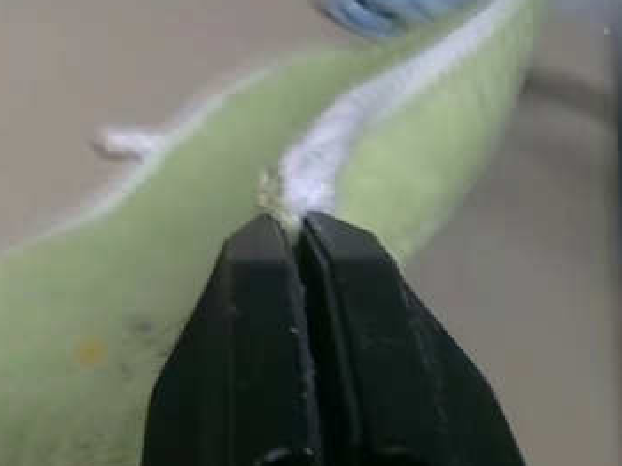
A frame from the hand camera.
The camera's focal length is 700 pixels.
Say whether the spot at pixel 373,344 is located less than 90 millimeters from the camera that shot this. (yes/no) Yes.
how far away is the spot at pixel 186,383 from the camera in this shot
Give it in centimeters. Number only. 6.6
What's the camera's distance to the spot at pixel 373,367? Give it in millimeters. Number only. 67
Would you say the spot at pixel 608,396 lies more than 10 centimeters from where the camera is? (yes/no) Yes.
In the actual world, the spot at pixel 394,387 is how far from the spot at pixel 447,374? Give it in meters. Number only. 0.006
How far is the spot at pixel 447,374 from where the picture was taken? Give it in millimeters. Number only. 69
